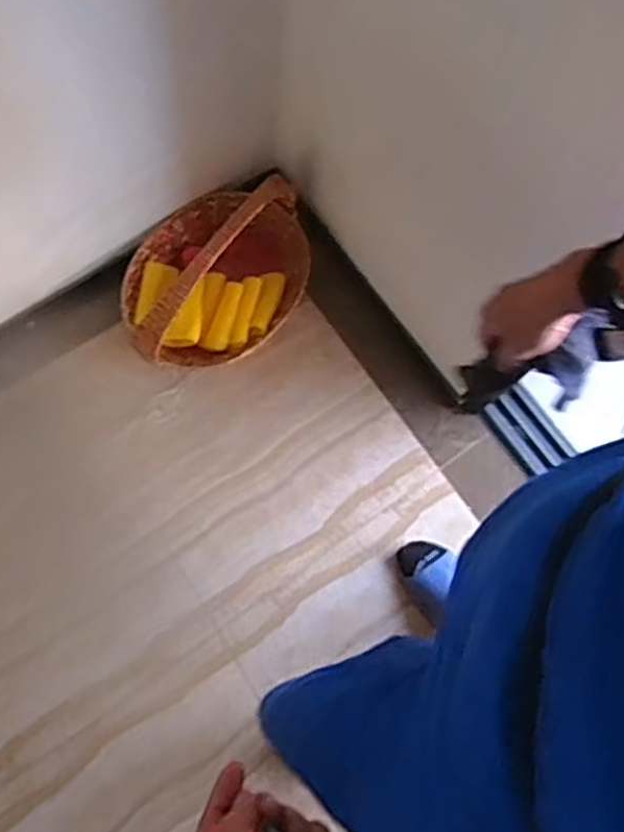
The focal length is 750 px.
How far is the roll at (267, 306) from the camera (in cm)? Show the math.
Edges: (276, 273), (258, 340)
Real size ≈ 13.6 cm
Apparent size = √((276 − 258)² + (340 − 273)²) = 69 px
Distance = focal length × real size / apparent size = 750 × 13.6 / 69 = 147.8 cm
